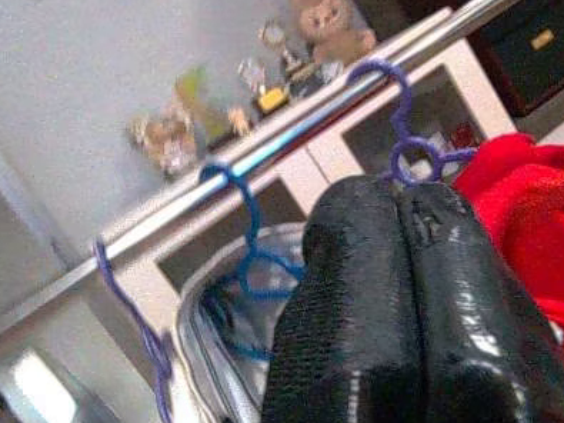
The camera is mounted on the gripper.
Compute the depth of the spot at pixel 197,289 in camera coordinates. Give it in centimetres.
approximately 46.5 centimetres
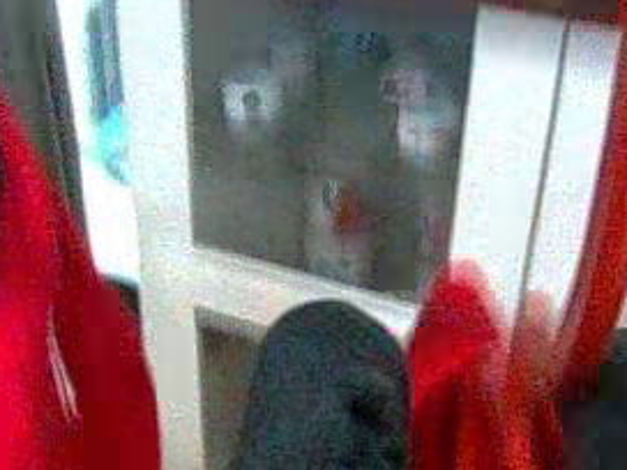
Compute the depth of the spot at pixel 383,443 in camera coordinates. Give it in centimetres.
approximately 7.1 centimetres
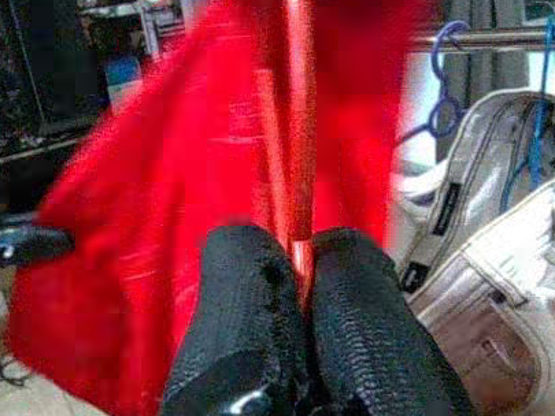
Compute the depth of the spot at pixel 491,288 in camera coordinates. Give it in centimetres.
approximately 38.7 centimetres
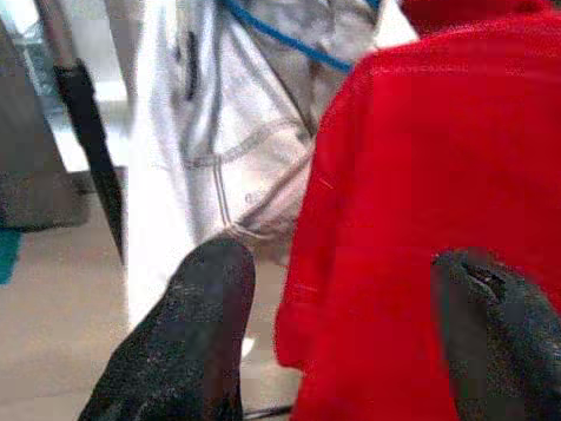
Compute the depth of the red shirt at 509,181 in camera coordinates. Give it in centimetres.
approximately 18.1 centimetres
